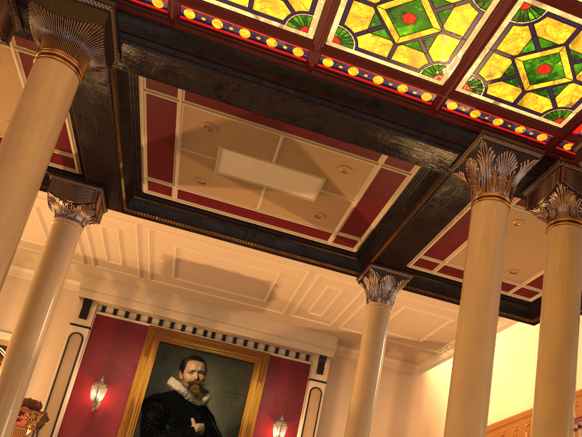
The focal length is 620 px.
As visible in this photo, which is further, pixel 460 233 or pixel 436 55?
pixel 460 233

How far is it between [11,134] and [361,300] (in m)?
7.17

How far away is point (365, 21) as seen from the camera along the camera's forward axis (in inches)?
217

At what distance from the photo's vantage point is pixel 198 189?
8.55 meters

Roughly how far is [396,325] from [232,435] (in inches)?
155

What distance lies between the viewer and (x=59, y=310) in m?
12.8

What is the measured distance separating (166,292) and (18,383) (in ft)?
17.9

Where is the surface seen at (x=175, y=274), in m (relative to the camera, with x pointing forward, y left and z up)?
(11.68, 2.11, -1.04)

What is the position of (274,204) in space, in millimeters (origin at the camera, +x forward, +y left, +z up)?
(8473, 212, 174)

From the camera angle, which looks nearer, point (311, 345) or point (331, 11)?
point (331, 11)

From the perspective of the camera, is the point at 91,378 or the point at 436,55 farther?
the point at 91,378

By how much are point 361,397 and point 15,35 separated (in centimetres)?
548

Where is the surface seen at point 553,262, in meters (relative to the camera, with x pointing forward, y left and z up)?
(5.72, -2.48, -0.39)

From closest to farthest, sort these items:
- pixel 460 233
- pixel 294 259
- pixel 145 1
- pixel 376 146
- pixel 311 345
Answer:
1. pixel 145 1
2. pixel 376 146
3. pixel 460 233
4. pixel 294 259
5. pixel 311 345

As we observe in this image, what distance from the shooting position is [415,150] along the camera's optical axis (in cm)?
635

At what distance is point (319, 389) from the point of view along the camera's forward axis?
41.7 feet

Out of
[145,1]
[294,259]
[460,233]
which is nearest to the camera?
[145,1]

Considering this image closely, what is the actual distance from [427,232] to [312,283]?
3472 millimetres

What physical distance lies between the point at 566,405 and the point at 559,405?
67 millimetres

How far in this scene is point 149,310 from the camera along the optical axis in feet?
41.1

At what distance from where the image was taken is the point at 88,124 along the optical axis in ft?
23.6

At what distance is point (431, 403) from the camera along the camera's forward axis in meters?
13.4

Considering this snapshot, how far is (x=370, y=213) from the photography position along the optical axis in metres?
8.17
